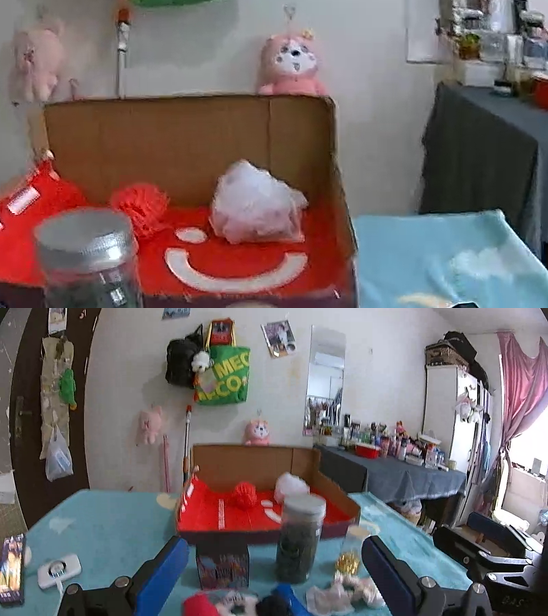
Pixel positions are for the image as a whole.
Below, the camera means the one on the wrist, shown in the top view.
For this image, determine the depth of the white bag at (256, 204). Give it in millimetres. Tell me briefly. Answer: The camera is separated from the white bag at (256, 204) by 517mm.
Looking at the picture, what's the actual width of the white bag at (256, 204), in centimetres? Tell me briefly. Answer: The true width of the white bag at (256, 204) is 9.6cm.
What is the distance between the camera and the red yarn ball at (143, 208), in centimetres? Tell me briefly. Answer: Along the camera's viewing axis, the red yarn ball at (143, 208) is 53.1cm out.
